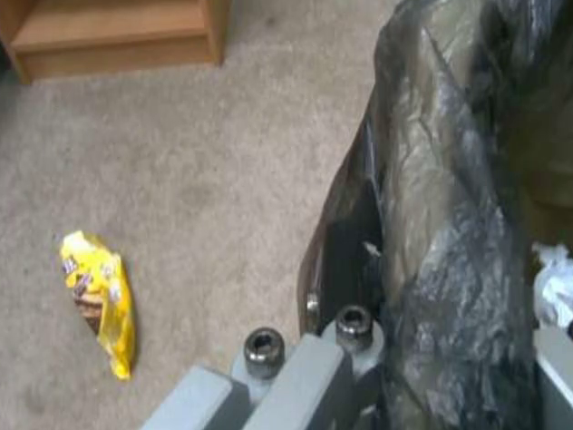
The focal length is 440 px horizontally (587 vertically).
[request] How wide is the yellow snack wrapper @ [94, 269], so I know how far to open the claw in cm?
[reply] 7.2cm
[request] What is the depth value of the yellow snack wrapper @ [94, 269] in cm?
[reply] 61.0cm
